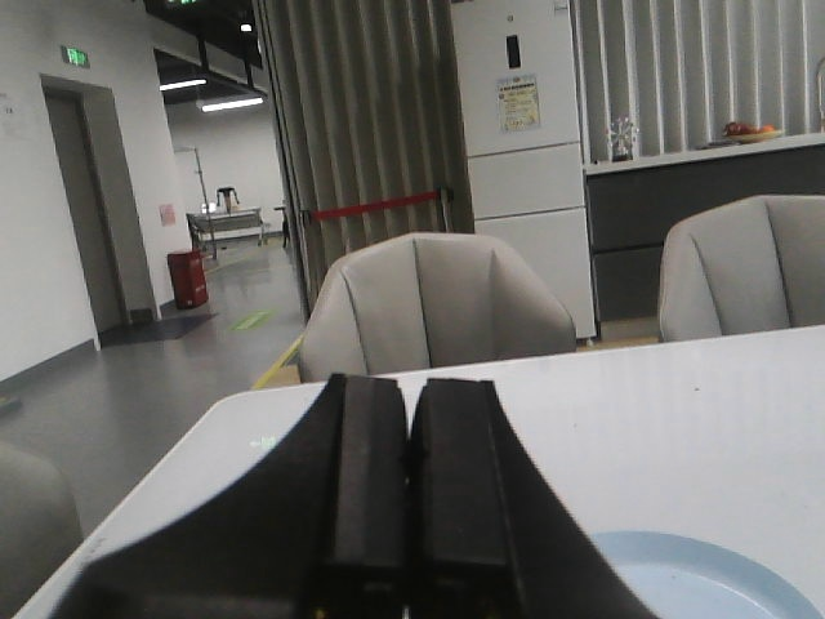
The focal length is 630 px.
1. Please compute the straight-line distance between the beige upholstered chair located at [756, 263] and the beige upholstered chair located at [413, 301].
59.4 cm
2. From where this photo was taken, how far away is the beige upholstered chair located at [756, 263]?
107.0 cm
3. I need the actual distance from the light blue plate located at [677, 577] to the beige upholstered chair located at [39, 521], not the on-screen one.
63.4 cm
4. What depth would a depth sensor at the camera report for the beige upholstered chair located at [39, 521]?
68.2 cm
